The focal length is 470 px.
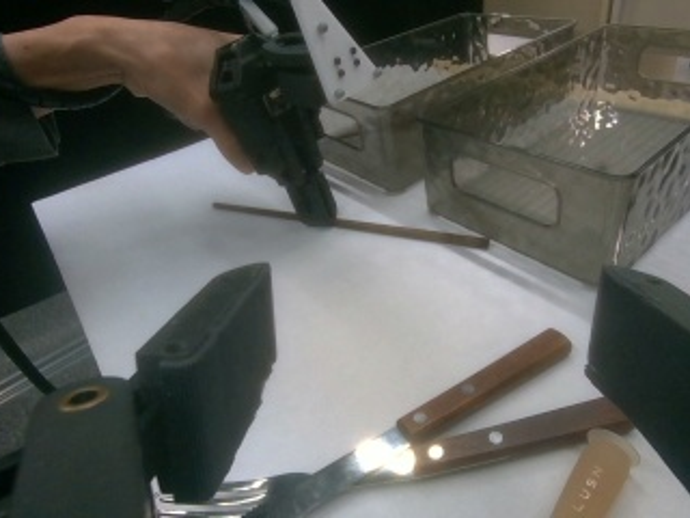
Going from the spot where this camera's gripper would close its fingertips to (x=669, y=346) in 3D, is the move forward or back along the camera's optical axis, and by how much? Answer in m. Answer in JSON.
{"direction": "back", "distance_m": 0.036}

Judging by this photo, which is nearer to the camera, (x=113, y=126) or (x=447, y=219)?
(x=447, y=219)

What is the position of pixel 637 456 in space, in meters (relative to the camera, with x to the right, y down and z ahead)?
(0.116, 0.078, 0.174)

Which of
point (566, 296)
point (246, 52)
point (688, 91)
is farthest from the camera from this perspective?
point (688, 91)

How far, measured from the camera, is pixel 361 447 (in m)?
0.212

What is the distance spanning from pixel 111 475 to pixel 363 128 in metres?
0.354

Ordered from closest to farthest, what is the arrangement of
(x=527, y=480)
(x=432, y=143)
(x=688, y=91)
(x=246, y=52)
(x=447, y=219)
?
1. (x=527, y=480)
2. (x=246, y=52)
3. (x=432, y=143)
4. (x=447, y=219)
5. (x=688, y=91)

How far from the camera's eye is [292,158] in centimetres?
33.5

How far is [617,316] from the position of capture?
0.088 meters

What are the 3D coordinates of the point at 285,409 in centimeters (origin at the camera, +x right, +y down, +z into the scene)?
(-3.0, 7.8, 24.6)

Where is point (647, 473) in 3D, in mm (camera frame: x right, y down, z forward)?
(125, 89, 181)

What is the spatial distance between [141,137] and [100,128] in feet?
0.325

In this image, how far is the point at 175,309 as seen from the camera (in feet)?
1.087

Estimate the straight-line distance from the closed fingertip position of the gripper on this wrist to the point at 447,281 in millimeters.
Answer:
192

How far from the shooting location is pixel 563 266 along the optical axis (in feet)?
0.898

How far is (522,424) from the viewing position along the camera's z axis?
20.0 centimetres

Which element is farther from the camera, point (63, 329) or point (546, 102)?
point (63, 329)

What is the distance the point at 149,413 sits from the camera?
66 millimetres

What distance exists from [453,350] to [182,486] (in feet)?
0.658

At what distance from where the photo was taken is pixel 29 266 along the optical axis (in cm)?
136.5

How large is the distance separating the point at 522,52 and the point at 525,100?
0.192 ft

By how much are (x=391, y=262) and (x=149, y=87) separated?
19.8 cm

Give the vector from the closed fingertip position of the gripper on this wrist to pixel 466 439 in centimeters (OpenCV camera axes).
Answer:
(3.4, 7.2, 8.9)

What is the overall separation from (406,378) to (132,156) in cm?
132.1

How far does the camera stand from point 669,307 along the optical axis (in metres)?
0.077

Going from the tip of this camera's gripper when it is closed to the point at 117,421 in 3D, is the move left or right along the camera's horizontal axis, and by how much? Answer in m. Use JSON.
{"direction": "left", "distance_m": 0.047}

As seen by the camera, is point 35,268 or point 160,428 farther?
point 35,268
